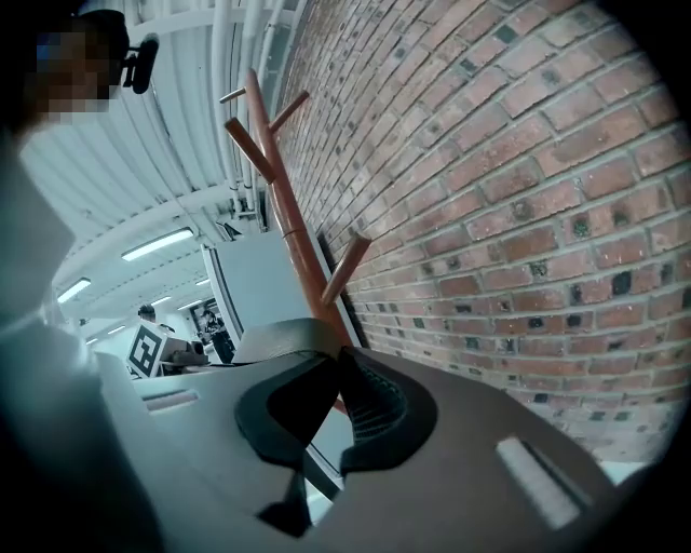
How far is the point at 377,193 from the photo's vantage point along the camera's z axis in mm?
478

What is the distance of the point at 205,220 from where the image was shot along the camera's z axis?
2.143 metres

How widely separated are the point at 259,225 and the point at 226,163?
1.498 m

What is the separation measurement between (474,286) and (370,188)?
1.350 feet

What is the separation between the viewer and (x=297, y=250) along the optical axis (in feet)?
0.597

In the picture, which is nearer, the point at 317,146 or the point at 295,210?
the point at 295,210

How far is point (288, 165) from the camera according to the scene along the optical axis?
1.004 m

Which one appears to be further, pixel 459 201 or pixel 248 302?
pixel 248 302

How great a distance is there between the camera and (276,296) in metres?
0.684

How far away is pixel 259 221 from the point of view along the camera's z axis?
2472 millimetres

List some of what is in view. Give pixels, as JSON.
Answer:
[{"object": "strap", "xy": [284, 336]}]

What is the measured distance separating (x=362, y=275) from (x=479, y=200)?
1.727 feet

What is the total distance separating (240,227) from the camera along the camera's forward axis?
2375 millimetres

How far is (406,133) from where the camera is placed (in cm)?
31.5

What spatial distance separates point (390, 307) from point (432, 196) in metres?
0.430

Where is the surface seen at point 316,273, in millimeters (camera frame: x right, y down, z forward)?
(-35, 2, 185)

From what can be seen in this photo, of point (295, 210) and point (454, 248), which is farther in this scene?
point (454, 248)

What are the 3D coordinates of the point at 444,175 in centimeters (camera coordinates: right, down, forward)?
(21.1, -21.0, 29.4)
